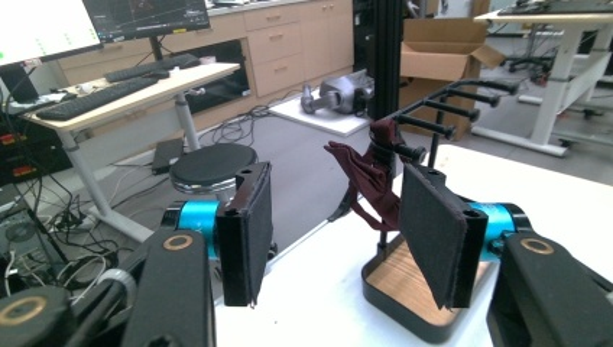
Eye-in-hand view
### Checking: how far is the point at column 324, row 109 from my camera right now?
2.54 m

### Verify: the point at column 600, row 161 has smaller depth from the camera than the desk at column 162, row 87. Write 1 for yes and 0 for no.
0

### the point at column 166, row 119 vs the point at column 288, row 227, which is further away
the point at column 166, row 119

